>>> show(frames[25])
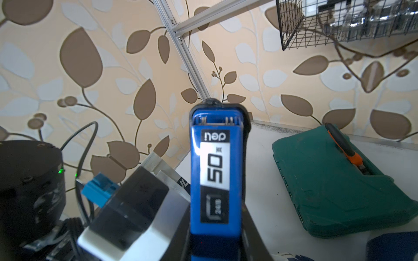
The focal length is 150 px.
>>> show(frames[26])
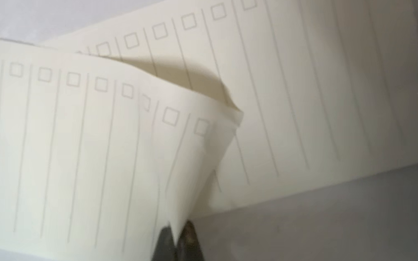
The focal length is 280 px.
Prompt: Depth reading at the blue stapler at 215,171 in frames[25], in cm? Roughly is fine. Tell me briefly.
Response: Around 8 centimetres.

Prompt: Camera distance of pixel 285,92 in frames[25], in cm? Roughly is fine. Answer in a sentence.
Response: It's about 50 centimetres away.

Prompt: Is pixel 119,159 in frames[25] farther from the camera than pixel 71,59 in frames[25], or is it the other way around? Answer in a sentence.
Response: Pixel 119,159 in frames[25] lies farther out.

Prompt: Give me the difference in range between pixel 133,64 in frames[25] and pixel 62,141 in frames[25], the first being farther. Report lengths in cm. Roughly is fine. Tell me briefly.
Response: 10 centimetres behind.

